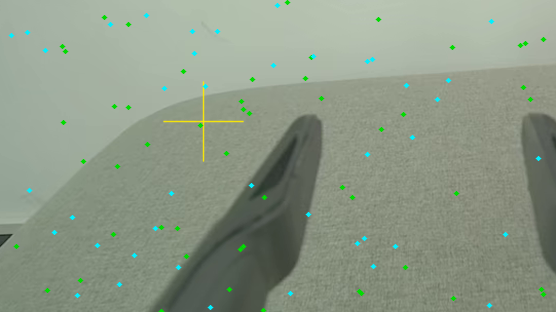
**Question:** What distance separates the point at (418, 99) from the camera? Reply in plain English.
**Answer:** The scene depth at the point at (418, 99) is 42.3 centimeters.

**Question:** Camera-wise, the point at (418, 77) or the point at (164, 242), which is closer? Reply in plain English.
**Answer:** For the point at (418, 77) versus the point at (164, 242), closer to the camera is the point at (164, 242).

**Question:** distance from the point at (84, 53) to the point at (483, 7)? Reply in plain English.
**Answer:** The actual distance between the point at (84, 53) and the point at (483, 7) is close to 54.4 centimeters.

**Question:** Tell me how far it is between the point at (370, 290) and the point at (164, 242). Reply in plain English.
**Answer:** The distance separating the point at (370, 290) and the point at (164, 242) is roughly 14.5 centimeters.

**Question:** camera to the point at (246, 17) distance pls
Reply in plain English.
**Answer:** From the lens, the point at (246, 17) is about 67.8 centimeters away.

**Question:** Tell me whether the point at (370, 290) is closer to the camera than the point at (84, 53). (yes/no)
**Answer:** yes

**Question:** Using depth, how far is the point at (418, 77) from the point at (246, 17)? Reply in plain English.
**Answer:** The distance from the point at (418, 77) to the point at (246, 17) is 29.3 centimeters.

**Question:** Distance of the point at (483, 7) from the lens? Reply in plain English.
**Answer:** In this image, the depth of the point at (483, 7) is roughly 58.4 centimeters.

